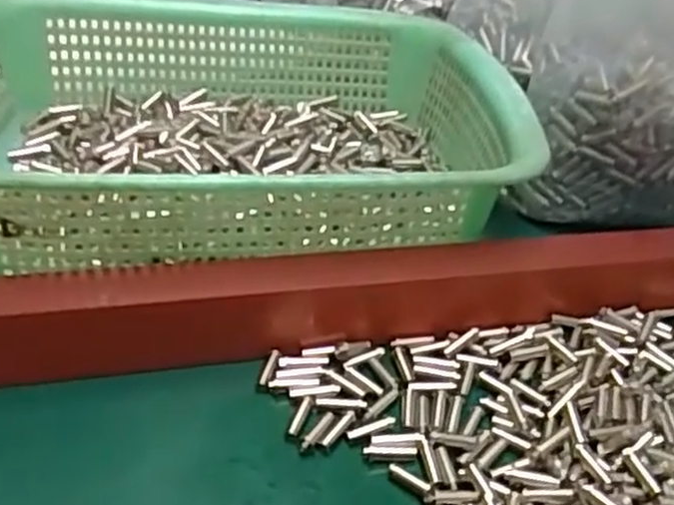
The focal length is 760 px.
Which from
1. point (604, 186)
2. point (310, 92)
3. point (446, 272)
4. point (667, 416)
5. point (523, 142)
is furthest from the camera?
point (310, 92)

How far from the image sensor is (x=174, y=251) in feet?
1.156

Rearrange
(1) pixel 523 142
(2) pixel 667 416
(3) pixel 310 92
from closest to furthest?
1. (2) pixel 667 416
2. (1) pixel 523 142
3. (3) pixel 310 92

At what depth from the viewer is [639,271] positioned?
1.183 ft

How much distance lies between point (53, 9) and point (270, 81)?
0.130 m

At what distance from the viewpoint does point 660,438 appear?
11.44 inches

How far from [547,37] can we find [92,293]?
0.275 meters

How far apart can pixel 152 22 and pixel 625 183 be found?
0.296 m

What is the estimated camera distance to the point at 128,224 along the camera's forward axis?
0.335 metres

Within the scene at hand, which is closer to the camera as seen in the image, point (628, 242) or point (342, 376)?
point (342, 376)

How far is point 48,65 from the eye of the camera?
48.8 centimetres

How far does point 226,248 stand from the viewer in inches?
14.00

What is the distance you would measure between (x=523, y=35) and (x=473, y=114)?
0.080 m

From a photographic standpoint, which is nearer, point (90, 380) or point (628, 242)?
point (90, 380)

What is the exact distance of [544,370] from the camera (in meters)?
0.335

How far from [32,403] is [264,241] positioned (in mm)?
117

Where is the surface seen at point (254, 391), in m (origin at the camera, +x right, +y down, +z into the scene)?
(-0.035, 0.059, 0.326)

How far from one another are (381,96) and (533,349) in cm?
24.4

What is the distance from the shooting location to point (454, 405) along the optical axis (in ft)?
1.043

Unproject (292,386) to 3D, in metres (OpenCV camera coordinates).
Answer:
(-0.019, 0.057, 0.325)

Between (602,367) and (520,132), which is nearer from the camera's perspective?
(602,367)

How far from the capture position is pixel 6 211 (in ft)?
1.073

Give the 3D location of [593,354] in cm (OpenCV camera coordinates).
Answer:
(11.8, 4.7, 33.7)
